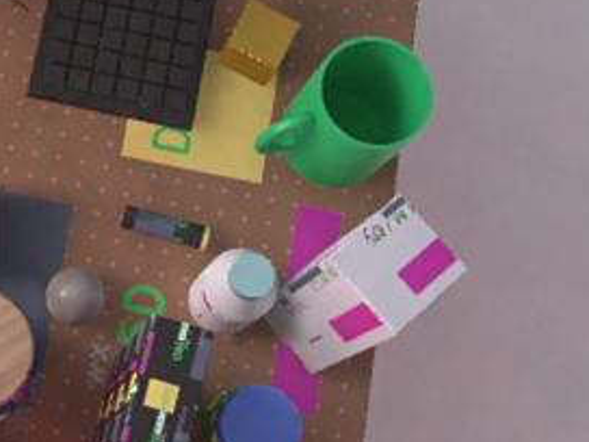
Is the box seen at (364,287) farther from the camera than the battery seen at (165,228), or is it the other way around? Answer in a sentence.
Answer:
When the box seen at (364,287) and the battery seen at (165,228) are compared by camera distance, the farther is the battery.
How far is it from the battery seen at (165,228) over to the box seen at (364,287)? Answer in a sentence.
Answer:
As the crow flies, the battery seen at (165,228) to the box seen at (364,287) is 21.8 cm.
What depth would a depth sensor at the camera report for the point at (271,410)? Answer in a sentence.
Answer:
Relative to the camera, the point at (271,410) sits at a depth of 95.4 cm.
